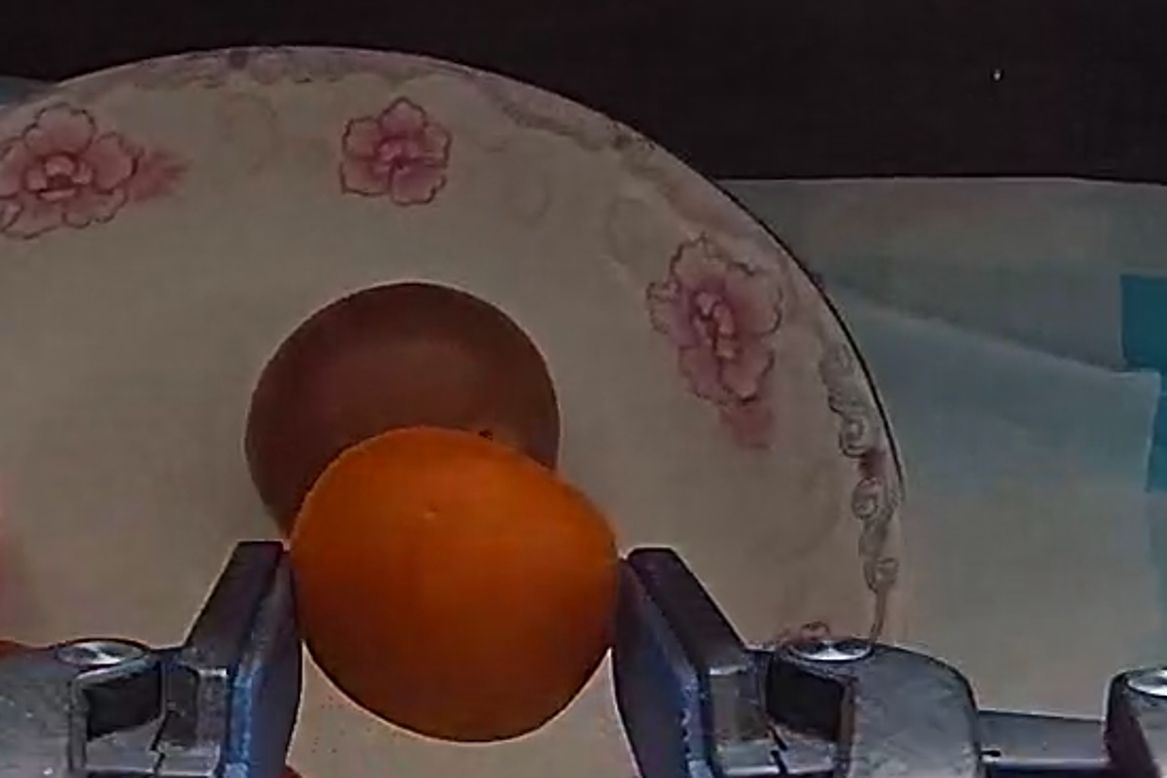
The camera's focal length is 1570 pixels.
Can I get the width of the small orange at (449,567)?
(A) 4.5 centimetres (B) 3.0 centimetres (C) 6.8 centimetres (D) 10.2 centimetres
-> B
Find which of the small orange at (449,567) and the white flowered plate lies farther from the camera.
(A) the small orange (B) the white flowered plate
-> B
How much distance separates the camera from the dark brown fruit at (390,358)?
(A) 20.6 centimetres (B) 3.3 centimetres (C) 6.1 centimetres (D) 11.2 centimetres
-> A
